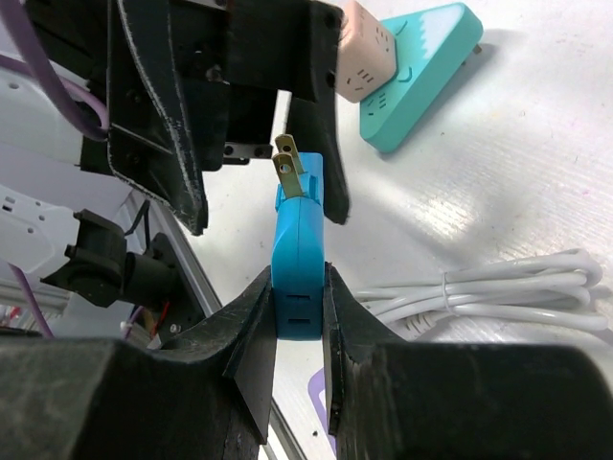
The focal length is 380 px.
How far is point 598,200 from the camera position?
9.42 inches

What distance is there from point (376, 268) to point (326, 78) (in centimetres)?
17.5

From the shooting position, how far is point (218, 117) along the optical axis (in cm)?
18.5

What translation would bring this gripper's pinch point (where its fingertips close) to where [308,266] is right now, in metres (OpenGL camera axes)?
(0.004, 0.007, 0.035)

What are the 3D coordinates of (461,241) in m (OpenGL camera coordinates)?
(0.112, -0.010, -0.286)

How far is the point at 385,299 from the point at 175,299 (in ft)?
1.017

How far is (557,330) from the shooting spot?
22.8 centimetres

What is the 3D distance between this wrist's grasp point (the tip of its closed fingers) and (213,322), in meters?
0.065

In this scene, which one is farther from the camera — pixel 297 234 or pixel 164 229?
pixel 164 229

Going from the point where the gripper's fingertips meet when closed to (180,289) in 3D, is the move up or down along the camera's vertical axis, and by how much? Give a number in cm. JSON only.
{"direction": "down", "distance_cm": 6.1}

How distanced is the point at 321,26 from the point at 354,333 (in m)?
0.174

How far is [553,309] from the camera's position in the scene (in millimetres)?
223

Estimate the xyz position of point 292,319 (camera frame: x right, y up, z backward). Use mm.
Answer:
(-6, -26, -106)

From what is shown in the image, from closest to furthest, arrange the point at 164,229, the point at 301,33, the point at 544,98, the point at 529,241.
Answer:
1. the point at 301,33
2. the point at 529,241
3. the point at 544,98
4. the point at 164,229

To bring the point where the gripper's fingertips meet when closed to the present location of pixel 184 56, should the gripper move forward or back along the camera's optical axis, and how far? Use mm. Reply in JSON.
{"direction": "forward", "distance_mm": 22}

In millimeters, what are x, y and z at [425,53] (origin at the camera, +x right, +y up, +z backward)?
(95, 149, -319)

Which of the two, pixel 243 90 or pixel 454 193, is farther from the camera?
pixel 454 193

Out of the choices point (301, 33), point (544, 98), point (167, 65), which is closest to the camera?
point (167, 65)

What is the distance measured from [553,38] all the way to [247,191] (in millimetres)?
353

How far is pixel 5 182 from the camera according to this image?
0.615 meters

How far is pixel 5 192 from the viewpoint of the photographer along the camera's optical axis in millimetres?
356

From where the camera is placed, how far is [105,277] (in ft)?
1.379

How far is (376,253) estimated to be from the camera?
330 millimetres

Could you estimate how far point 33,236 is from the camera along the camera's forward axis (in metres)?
0.365

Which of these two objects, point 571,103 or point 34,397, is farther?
point 571,103

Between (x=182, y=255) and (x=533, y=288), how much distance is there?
0.430 meters

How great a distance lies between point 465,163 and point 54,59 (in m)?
0.302
